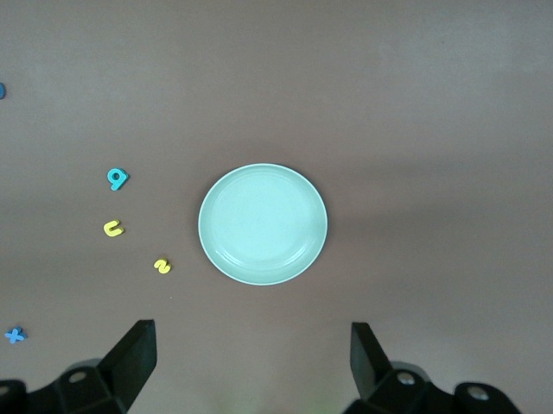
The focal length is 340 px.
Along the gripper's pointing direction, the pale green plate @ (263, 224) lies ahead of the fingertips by 0.38 m.
